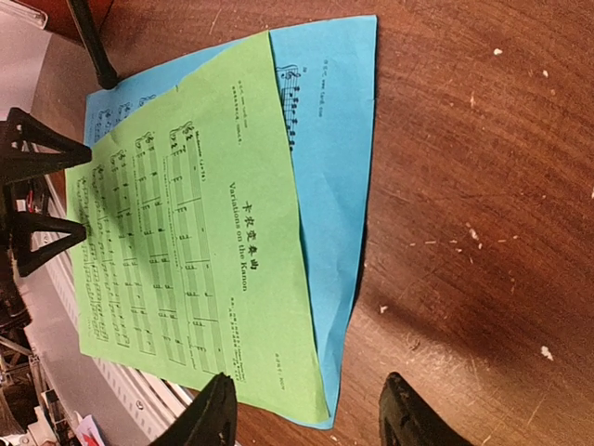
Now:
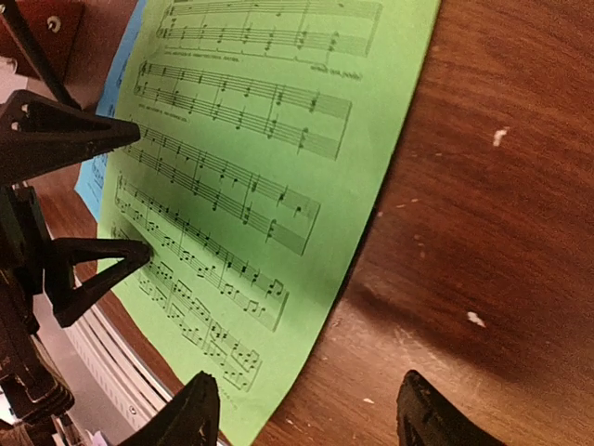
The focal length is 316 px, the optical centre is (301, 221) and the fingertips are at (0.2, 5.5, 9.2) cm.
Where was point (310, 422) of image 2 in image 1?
[358, 440]
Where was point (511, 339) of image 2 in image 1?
[574, 374]
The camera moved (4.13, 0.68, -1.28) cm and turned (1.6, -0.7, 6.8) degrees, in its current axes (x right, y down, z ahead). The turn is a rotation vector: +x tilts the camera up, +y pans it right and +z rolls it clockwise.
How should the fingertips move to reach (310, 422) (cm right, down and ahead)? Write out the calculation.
Match in image 1: (358, 440)
Lens distortion: too large to triangulate
Depth by eye ≈ 14.9 cm
Right of the camera ≈ 0.5 cm
Down from the camera ≈ 11.0 cm
Offset = (right, down, depth) - fingertips = (0.5, 11.0, 14.9) - (0.2, 5.5, 9.2) = (0.3, 5.5, 5.7) cm
Between the fingers? no
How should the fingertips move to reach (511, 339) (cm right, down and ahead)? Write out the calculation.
Match in image 1: (574, 374)
Lens distortion: too large to triangulate
Depth by eye ≈ 9.8 cm
Right of the camera ≈ 8.2 cm
Down from the camera ≈ 4.6 cm
Offset = (right, down, depth) - fingertips = (8.2, 4.6, 9.8) - (0.2, 5.5, 9.2) = (8.0, -0.9, 0.6) cm
Between the fingers? no
